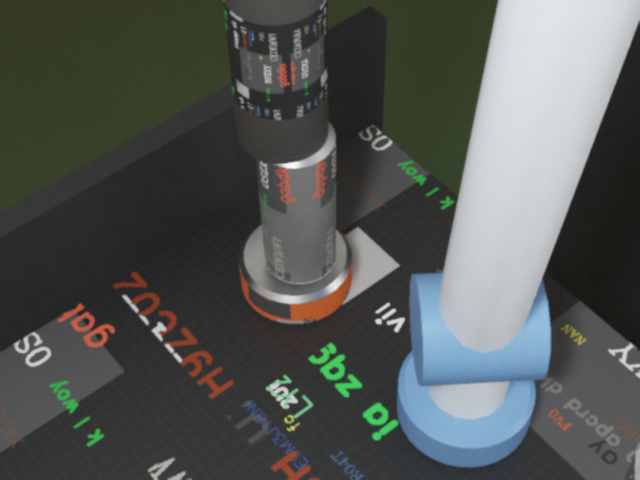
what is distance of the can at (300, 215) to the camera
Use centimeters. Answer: The camera is 76.3 centimetres from the can at (300, 215).
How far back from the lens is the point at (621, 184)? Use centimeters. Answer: The depth is 129.0 centimetres.
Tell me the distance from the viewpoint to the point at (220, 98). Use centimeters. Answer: Close to 84.0 centimetres.
